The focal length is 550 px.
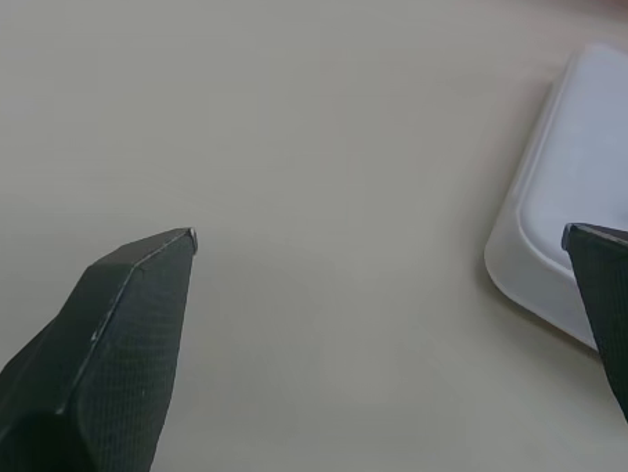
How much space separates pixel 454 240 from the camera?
0.177 m

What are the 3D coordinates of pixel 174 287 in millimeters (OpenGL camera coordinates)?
(-23, -8, -90)

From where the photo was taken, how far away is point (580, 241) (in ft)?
0.318

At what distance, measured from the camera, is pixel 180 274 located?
3.66 inches

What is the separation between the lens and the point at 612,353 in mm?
86

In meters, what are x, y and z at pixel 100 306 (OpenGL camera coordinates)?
(-0.026, -0.009, -0.067)

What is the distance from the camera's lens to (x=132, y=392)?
0.231 ft

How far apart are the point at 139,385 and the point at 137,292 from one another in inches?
0.47

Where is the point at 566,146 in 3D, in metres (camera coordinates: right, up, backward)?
(0.084, 0.030, -0.180)

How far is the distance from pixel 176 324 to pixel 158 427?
1.7 centimetres

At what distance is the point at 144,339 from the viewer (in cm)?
7.5

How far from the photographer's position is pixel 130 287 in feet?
0.235

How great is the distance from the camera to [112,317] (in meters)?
0.066

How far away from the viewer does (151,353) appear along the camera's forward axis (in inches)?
3.05
